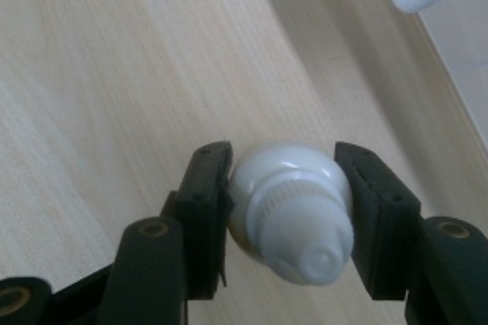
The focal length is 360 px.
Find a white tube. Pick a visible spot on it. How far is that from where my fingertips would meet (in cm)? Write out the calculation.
Where the fingertips would meet: at (275, 173), depth: about 11.2 cm
White tube: at (293, 212), depth: about 7.1 cm
Forward = object depth - fingertip depth = 7.1 - 11.2 = -4.1 cm
Right of the fingertips: about 0.0 cm
Down from the fingertips: about 0.5 cm
Distance = sqrt(forward^2 + right^2 + down^2) = sqrt((-4.1)^2 + 0.0^2 + 0.5^2) = 4.1 cm
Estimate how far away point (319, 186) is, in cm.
7.9
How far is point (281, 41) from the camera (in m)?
0.150
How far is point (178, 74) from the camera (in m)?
0.147
